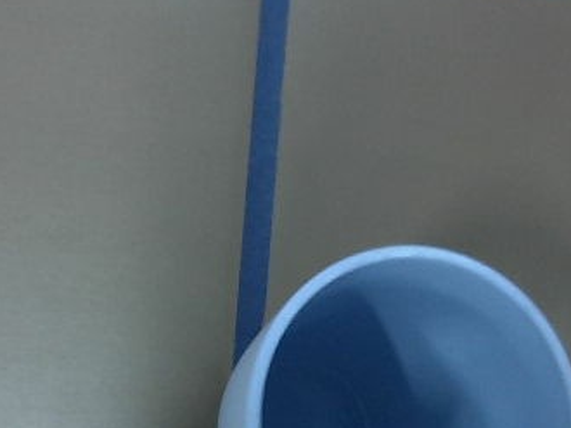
- In the actual world, the surface at (x=33, y=259) is how far from the surface at (x=154, y=51)? A rough figure will do.
- I get 84 millimeters.
- depth from camera for the surface at (x=33, y=259)
A rough figure will do.
- 280 millimeters or so.
- What depth would a depth sensor at the camera report for the surface at (x=540, y=267)? A rough figure will do.
- Maybe 276 millimeters.
- So how far away from us is the surface at (x=521, y=215) in this picture? A rough figure will do.
- Close to 278 millimeters.
- What's the camera's distance to the surface at (x=156, y=347)? A rough figure will do.
- It's 276 millimeters away.
- Camera distance of the surface at (x=563, y=59)? A rough figure will do.
- Maybe 284 millimeters.
- Say whether the surface at (x=154, y=51) is located less than 170 millimeters from the camera that shot this. Yes or no?
- No
